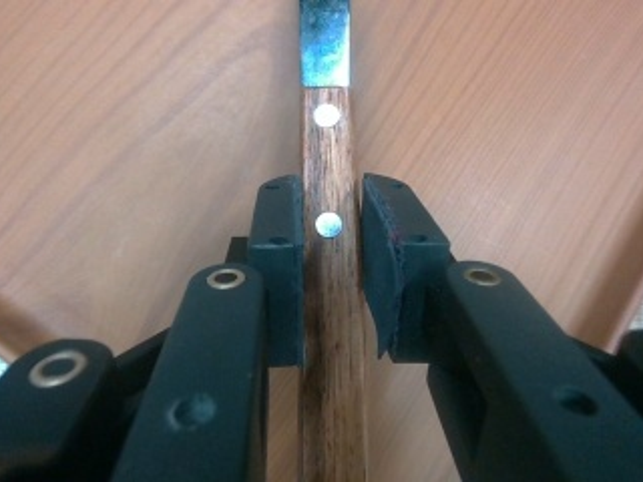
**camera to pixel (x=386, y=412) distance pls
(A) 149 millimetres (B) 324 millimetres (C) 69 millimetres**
A

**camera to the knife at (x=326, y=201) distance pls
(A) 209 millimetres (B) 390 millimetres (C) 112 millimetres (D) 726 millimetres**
C

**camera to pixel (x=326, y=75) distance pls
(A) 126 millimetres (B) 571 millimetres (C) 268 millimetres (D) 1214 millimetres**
A

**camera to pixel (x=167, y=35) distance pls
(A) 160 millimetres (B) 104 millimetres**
A

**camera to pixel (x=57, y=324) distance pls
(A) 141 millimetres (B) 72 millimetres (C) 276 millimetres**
A

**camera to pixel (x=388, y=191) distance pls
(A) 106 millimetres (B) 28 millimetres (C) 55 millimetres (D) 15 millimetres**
A

